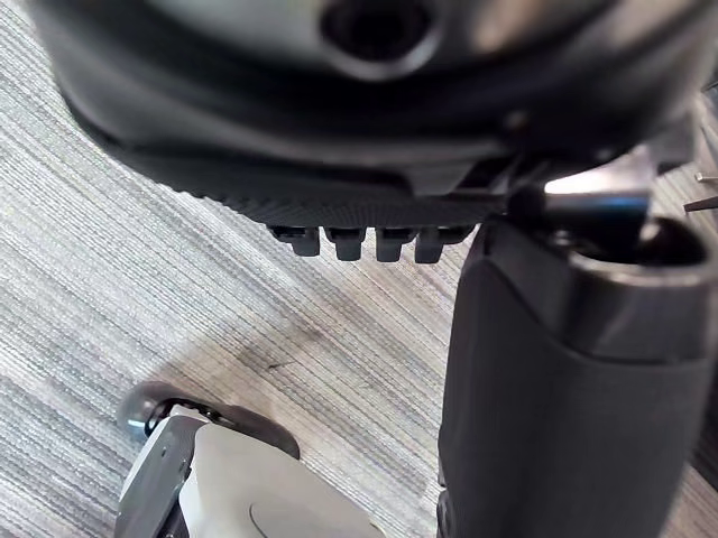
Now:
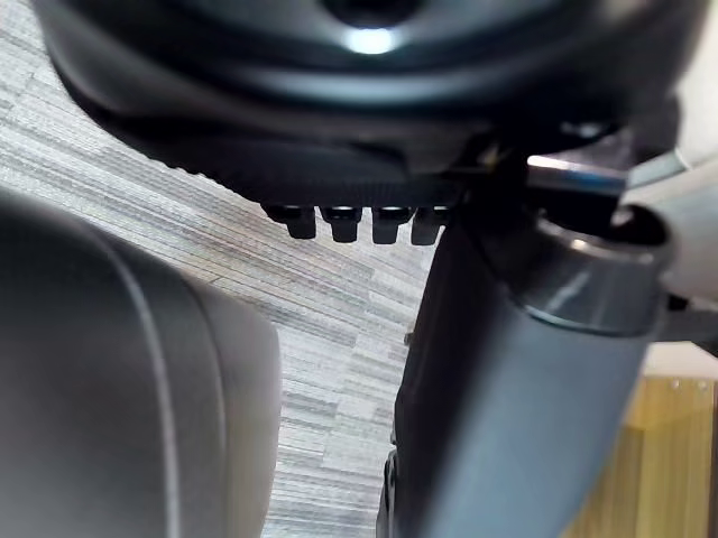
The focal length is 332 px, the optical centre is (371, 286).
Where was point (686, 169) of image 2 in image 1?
out of view
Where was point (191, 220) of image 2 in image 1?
[286, 291]
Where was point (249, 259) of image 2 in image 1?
[332, 350]
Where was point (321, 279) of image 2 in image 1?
[403, 395]
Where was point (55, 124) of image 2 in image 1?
hidden
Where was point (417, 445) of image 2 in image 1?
on the gripper
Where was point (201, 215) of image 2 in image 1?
[298, 289]
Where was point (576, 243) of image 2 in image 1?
moved
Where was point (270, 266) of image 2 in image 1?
[352, 364]
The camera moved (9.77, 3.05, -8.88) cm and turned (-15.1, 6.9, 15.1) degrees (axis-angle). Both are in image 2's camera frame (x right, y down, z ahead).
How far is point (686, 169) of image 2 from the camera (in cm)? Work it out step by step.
Same point in image 1: out of view, so can't triangulate
Depth by eye ≈ 54.2 cm
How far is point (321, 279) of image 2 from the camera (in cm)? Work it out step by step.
Same point in image 1: (403, 395)
Lens distortion: small
Corrected for the turn = (403, 395) rotated by (15.1, -6.9, -15.1) degrees = (377, 298)
Disparity in x = 377 − 321 = 56 px
Pixels from centre = 377 − 371 = 6 px
Depth = (focal length × move right − pixels from centre × move ahead) / disparity = (332 × 9.77 − 6 × (-8.88)) / 56 = (3243.64 − (-53.28)) / 56 = 3296.92 / 56 = 58.9 cm
